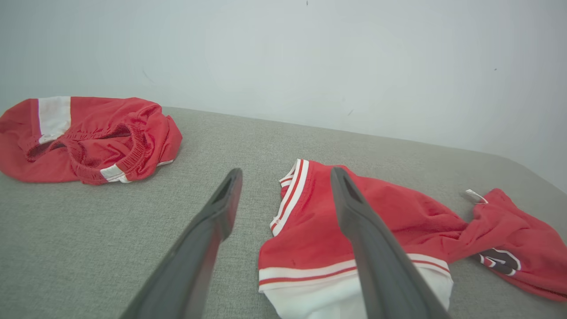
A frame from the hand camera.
What's the z-distance of the spot at pixel (460, 25) from the camera?
0.536 m

What's the z-distance of the spot at pixel (431, 265) from the camera?
0.176 m

What's the z-distance of the spot at pixel (184, 184) from the camera?
0.267 m

What's the z-distance of the spot at pixel (481, 183) from the camera?
0.377 m

What's the z-distance of the spot at pixel (131, 284) from the camera?
0.176 m

What's the z-distance of the spot at pixel (236, 243) from the camera?
0.216 m

